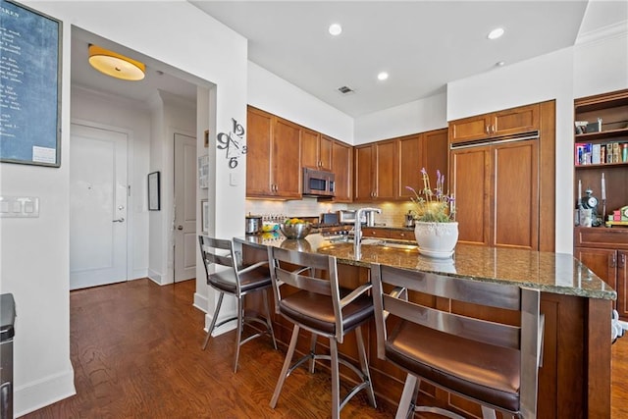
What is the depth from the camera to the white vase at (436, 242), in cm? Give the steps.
Edge pixels: (415, 238), (458, 238)
Physical span parallel to the image plane ≈ 25.8 cm
Apparent span = 458 − 415 = 43 px
Focal length ≈ 260 px
Distance = focal length × physical span ÷ apparent span = 260 × 25.8 ÷ 43 = 156.0 cm
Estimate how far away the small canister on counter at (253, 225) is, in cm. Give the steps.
Edge pixels: (253, 214), (253, 234)
Physical span parallel to the image plane ≈ 23.3 cm
Apparent span = 234 − 214 = 20 px
Distance = focal length × physical span ÷ apparent span = 260 × 23.3 ÷ 20 = 302.9 cm
